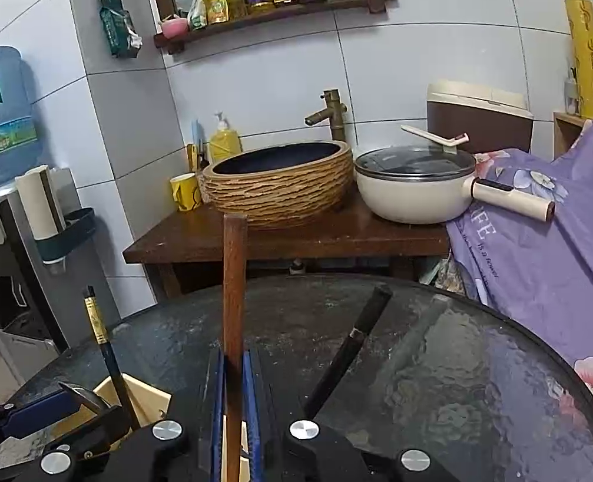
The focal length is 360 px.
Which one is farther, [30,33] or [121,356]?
[30,33]

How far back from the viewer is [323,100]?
107.6 centimetres

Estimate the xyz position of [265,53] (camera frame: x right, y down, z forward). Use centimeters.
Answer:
(-7.5, -59.6, 104.1)

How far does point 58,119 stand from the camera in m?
0.82

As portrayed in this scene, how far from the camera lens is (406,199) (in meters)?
0.70

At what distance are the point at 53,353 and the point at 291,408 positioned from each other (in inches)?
39.84

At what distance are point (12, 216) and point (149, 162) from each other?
456 millimetres

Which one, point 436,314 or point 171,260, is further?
point 171,260

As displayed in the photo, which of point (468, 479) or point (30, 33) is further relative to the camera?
point (30, 33)

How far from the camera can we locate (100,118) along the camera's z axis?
0.81 metres

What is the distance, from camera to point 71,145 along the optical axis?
33.29 inches

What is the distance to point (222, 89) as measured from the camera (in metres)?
1.11

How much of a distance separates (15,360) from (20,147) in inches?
27.98

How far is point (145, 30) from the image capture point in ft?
3.24

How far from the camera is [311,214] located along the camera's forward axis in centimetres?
83.1

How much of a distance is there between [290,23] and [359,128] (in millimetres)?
392

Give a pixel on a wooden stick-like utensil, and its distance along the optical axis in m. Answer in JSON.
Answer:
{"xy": [232, 297], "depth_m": 0.111}

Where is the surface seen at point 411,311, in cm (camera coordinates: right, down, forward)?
(16.9, 9.8, 50.1)
